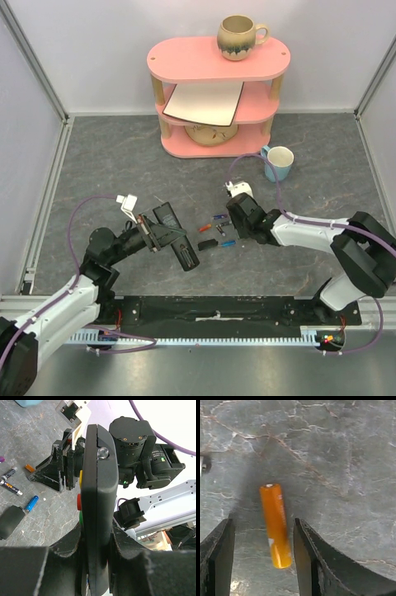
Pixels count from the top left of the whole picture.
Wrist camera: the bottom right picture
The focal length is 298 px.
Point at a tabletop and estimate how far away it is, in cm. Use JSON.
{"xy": [390, 421], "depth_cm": 15.0}
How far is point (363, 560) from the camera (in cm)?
16.6
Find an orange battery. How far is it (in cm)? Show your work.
Location: (275, 524)
Edges: (269, 483), (284, 568)
Span in pixels = √((284 - 269)² + (568 - 483)²) = 86 px
Physical span ≈ 4.6 cm
Distance from the camera = focal length × physical span / span in pixels = 298 × 4.6 / 86 = 15.9 cm
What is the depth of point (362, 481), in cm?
15.5
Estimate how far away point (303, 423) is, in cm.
14.6
